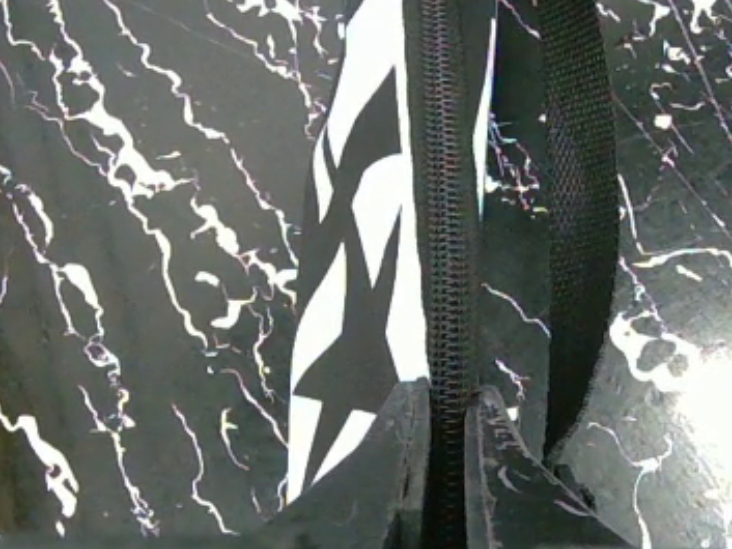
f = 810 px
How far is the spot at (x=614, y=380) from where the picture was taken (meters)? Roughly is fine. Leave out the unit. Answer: 0.31
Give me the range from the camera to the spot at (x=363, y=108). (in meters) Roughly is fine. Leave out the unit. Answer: 0.22
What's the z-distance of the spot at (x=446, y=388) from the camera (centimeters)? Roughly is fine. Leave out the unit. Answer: 14
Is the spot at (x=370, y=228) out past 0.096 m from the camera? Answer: Yes.
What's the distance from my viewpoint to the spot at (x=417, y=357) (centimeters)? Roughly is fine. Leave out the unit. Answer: 15
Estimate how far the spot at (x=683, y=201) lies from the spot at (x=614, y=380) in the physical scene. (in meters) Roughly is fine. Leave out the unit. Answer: 0.08
